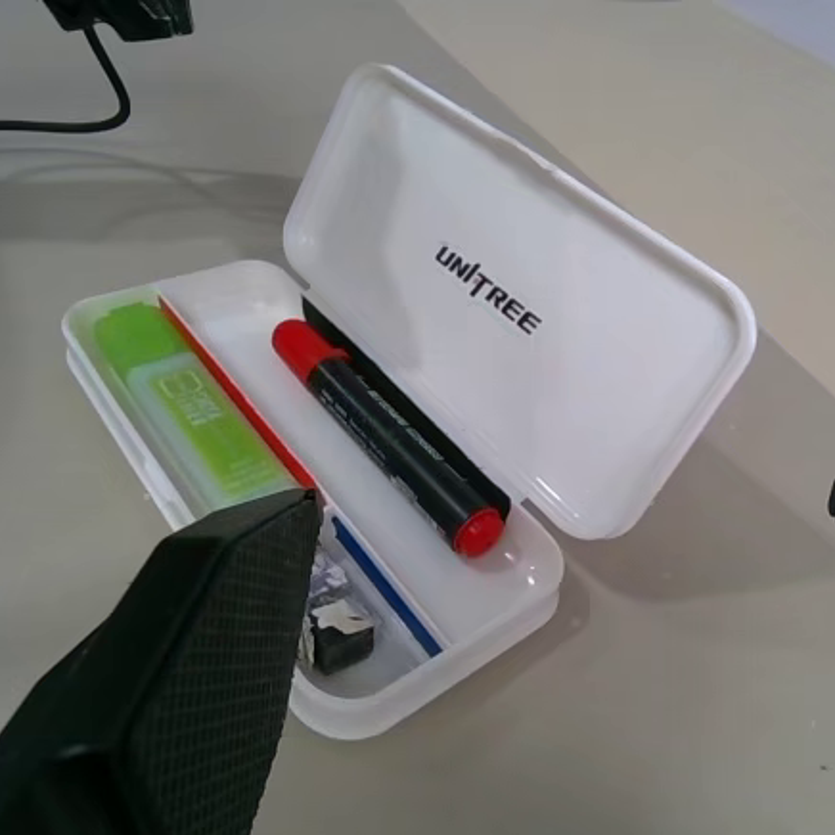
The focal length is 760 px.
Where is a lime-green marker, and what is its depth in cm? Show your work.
Location: (219, 454)
Edges: (153, 434), (219, 385)
Apparent span = √((219 − 153)² + (434 − 385)²) = 82 px
Actual span ≈ 2.8 cm
Distance = focal length × actual span ÷ apparent span = 760 × 2.8 ÷ 82 = 26.0 cm
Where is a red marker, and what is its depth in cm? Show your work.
Location: (462, 516)
Edges: (367, 453), (403, 418)
Apparent span = √((403 − 367)² + (453 − 418)²) = 50 px
Actual span ≈ 1.7 cm
Distance = focal length × actual span ÷ apparent span = 760 × 1.7 ÷ 50 = 25.8 cm
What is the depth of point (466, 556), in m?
0.24
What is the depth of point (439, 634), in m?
0.22
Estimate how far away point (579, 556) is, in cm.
25.2
